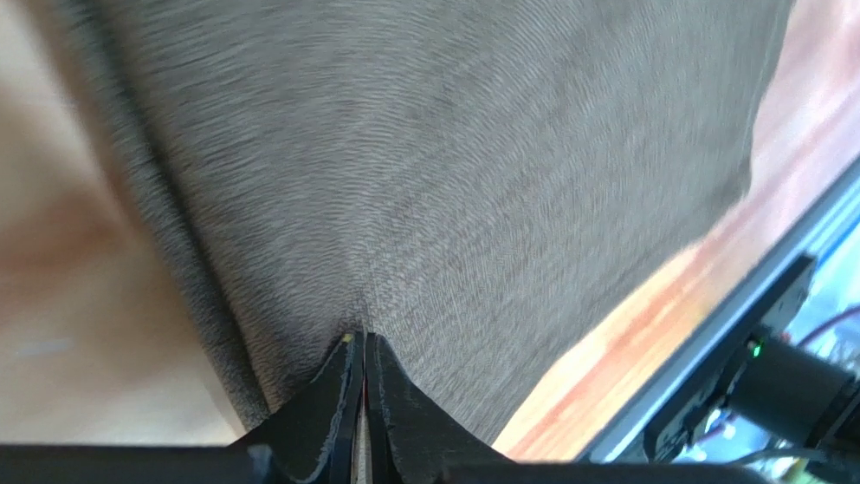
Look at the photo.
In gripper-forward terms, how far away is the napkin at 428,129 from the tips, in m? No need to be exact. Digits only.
0.04
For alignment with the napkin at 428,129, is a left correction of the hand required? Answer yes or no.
No
